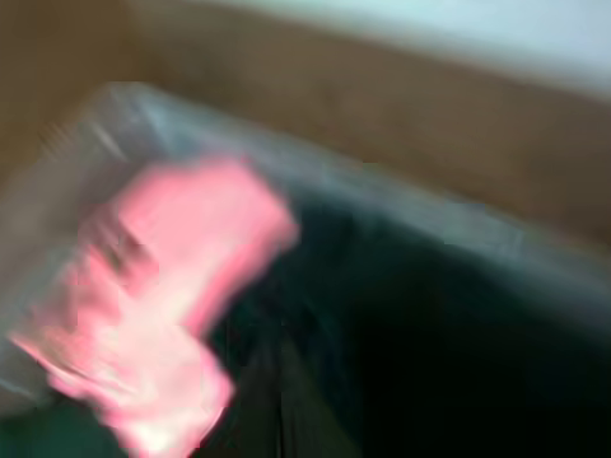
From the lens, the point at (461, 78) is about 0.36m away.
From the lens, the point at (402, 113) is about 0.35m away.
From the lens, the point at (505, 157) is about 0.31m away.
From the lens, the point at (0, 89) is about 0.49m away.
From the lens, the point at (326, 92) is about 0.38m away.
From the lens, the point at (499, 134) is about 0.32m away.
